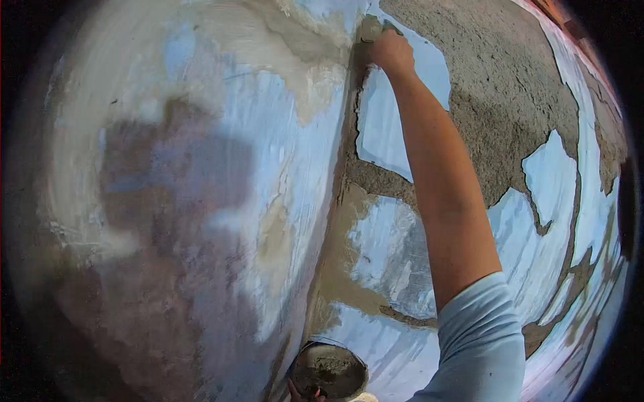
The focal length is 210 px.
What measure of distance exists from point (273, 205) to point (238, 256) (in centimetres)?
6.7

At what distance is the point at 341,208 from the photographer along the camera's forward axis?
52.5cm

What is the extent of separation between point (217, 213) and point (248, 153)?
52mm

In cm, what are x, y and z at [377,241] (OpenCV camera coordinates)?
(14.8, 8.4, 51.6)

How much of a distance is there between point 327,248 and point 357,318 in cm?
26.3

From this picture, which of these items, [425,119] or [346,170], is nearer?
[425,119]

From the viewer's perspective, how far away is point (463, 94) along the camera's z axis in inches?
14.59

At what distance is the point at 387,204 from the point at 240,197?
40.9 centimetres

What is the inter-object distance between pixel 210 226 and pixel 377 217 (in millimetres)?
437

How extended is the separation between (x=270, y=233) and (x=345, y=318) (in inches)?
20.24

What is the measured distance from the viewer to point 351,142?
0.483 meters

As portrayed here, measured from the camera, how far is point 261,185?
17.8cm

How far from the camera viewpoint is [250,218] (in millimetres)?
174

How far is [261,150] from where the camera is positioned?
0.534 feet

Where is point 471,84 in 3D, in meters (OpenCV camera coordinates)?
(0.403, -0.331, 0.357)

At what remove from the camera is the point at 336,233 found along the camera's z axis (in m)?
0.540

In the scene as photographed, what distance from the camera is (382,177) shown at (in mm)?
485

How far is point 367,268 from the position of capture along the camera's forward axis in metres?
0.538

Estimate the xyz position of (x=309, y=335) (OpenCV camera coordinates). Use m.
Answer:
(-0.040, 0.473, 0.663)
